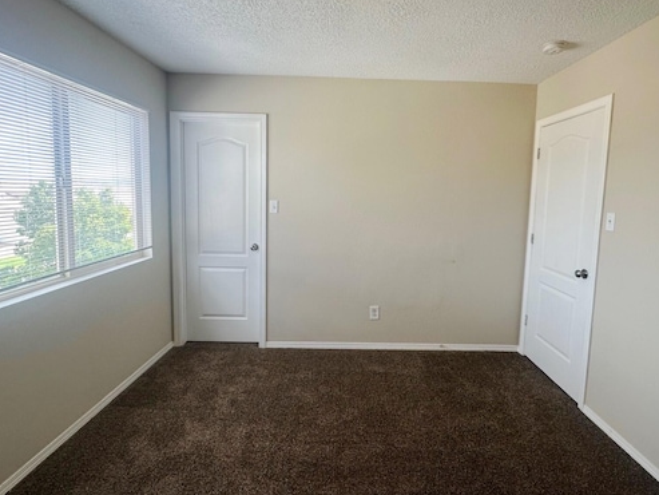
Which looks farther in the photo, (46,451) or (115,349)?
(115,349)

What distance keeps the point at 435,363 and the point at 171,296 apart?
7.88 ft

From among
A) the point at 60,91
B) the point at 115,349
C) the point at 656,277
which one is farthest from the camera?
the point at 115,349

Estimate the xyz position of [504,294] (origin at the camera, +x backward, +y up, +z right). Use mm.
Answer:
(-2895, -424, 1636)

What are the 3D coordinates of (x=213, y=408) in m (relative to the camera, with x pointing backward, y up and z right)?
(-2.28, -1.04, -0.74)

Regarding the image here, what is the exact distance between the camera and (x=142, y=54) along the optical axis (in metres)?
2.41

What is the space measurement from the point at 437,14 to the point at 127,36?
199 centimetres

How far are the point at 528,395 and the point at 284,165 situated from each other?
262cm

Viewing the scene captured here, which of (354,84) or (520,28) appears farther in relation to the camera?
(354,84)

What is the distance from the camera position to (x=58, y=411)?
78.4 inches

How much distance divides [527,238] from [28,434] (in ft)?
11.7

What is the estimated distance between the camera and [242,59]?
7.86 feet

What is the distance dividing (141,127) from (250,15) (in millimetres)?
1333

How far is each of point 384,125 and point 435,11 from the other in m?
1.15

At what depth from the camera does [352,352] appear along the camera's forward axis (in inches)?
117

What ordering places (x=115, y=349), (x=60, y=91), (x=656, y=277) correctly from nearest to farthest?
1. (x=656, y=277)
2. (x=60, y=91)
3. (x=115, y=349)

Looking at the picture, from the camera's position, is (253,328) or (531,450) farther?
(253,328)

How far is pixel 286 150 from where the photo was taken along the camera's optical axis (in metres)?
2.80

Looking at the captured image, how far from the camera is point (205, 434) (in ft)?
6.75

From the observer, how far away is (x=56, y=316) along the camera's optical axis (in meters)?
1.91

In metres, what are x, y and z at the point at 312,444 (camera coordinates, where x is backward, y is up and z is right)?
(-1.93, -1.10, -0.08)

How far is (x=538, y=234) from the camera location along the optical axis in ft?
8.60

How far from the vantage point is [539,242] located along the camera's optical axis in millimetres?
2604
